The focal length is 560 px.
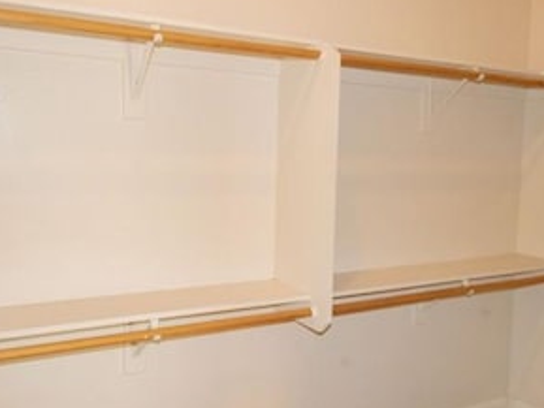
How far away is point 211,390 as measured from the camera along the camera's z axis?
2.19 meters

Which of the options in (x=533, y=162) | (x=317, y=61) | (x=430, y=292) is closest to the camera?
(x=317, y=61)

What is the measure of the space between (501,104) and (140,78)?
1.93m

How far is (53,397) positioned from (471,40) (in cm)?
248

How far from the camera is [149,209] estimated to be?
6.61 feet

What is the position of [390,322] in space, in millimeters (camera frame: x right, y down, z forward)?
(560, 563, 2628)

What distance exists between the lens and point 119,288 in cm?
198

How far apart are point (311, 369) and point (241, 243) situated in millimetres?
675

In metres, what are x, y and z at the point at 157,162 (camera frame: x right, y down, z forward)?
(-0.42, -0.15, 2.01)

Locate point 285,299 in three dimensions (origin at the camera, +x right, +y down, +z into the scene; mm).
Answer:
(47, 349, 2009)

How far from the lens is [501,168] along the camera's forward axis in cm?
297

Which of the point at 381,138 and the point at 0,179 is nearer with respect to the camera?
the point at 0,179

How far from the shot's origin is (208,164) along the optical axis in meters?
2.11

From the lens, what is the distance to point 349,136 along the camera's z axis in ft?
8.03

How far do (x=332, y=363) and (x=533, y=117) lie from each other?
171cm

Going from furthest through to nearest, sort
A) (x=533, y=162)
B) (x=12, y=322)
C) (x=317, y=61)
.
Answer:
(x=533, y=162) > (x=317, y=61) > (x=12, y=322)

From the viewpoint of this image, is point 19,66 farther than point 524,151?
No

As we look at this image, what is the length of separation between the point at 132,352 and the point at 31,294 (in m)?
0.42

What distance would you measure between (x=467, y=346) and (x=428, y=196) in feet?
2.81

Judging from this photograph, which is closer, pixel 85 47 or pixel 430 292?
pixel 85 47

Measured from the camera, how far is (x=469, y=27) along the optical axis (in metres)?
2.81

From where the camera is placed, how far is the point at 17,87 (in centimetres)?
179

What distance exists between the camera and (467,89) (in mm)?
2784
